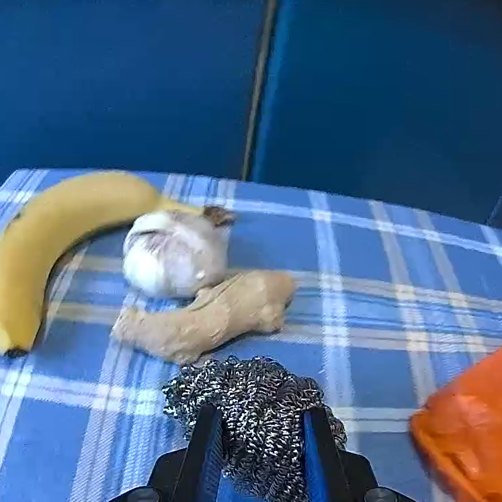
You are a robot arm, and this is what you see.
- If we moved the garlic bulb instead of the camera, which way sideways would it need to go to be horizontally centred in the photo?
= right
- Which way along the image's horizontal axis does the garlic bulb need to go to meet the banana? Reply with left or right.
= left
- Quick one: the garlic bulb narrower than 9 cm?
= yes
